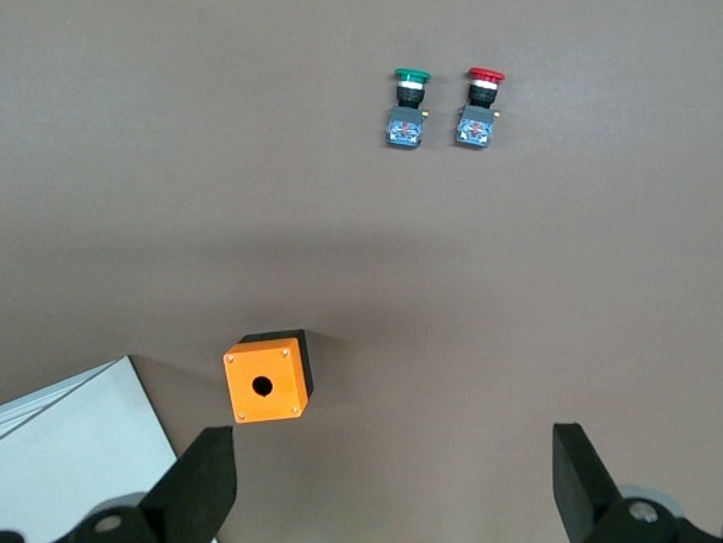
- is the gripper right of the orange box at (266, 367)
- Yes
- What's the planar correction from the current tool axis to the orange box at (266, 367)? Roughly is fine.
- To line the gripper up with the orange box at (266, 367) in its own frame, it should move 6 in to the left and 5 in down.
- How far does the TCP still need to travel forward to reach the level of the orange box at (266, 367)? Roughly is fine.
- Measured along the approach axis, the fingertips are short of the orange box at (266, 367) by 15 in.
